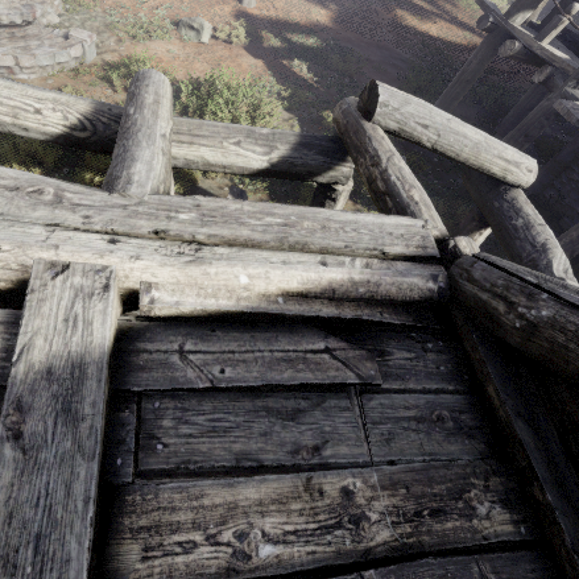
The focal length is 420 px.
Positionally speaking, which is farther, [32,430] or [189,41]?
[189,41]

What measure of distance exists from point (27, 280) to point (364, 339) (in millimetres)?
1913

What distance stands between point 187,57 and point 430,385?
1069cm

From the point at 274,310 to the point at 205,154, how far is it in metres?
2.83

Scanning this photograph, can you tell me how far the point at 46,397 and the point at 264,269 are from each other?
1265mm

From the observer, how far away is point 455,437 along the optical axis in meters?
2.39

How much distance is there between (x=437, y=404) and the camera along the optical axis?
2.49 m

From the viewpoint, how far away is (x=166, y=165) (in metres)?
3.11

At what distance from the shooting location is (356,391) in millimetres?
2370

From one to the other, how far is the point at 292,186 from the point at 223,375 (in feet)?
22.4

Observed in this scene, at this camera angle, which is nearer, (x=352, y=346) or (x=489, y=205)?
(x=352, y=346)

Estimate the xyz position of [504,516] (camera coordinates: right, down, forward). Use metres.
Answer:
(1.09, 1.15, 2.15)

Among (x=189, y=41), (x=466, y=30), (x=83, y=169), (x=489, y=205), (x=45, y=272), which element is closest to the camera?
(x=45, y=272)

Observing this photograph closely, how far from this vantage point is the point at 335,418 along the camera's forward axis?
225 centimetres

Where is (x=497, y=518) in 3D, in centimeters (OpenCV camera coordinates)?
(104, 116, 213)

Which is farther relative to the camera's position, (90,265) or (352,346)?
(352,346)

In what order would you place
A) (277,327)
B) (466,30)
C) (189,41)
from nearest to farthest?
1. (277,327)
2. (189,41)
3. (466,30)

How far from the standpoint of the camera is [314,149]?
15.8 ft

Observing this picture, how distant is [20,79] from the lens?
332 inches

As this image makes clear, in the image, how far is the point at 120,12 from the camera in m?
10.9

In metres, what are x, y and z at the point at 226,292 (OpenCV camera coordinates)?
(-0.36, 0.02, 2.36)

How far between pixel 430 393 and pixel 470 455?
0.38 m

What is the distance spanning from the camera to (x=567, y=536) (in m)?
2.00
